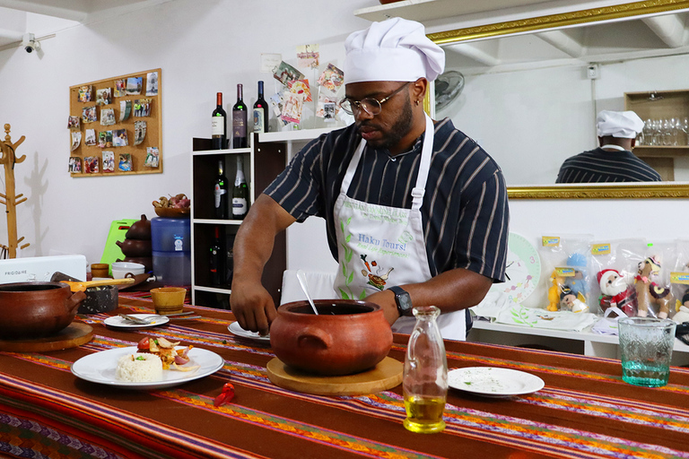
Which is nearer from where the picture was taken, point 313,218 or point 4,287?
point 4,287

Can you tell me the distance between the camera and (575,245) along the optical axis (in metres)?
2.96

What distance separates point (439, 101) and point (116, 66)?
9.62 ft

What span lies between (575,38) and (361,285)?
1.86m

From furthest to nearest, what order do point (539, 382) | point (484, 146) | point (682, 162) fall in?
point (484, 146) → point (682, 162) → point (539, 382)

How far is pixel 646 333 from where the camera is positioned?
3.64 ft

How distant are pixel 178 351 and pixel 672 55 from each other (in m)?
2.55

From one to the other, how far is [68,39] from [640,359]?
554cm

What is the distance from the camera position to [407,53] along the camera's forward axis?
5.73ft

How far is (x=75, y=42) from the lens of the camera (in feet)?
17.5

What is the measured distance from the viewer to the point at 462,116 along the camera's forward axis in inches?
129

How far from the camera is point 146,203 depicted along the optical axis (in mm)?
4785

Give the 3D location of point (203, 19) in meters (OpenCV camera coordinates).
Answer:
(-0.99, -1.47, 4.33)

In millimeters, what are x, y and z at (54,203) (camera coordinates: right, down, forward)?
(-2656, -234, 5660)

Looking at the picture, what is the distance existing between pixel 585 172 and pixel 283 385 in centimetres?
233

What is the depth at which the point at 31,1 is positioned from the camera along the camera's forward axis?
4508 millimetres

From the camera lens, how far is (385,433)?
87cm

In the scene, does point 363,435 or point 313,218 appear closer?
point 363,435

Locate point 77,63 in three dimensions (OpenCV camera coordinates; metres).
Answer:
(-2.31, -1.44, 5.34)

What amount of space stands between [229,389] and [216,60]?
11.8ft

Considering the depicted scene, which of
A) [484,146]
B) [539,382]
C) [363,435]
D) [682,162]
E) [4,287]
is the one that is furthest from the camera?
[484,146]

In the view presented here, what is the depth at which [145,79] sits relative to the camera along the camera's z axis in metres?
4.73

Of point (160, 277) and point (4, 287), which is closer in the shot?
point (4, 287)
